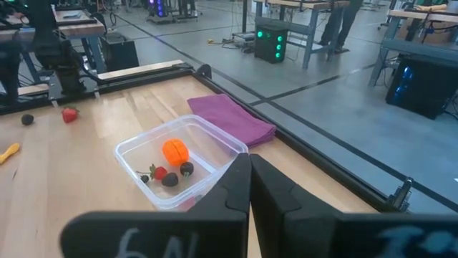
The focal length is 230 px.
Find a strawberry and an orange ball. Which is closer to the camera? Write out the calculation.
Strawberry: pixel (69, 112), depth ≈ 56.6 cm
Orange ball: pixel (175, 151), depth ≈ 41.1 cm
Depths: 41.1 < 56.6
Closer to the camera: orange ball
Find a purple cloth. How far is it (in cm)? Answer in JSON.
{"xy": [215, 107], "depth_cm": 60.0}
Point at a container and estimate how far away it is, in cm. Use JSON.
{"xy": [213, 146], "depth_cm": 45.4}
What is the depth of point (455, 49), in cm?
213.7
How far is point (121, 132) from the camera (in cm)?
53.1
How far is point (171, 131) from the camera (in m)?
0.44
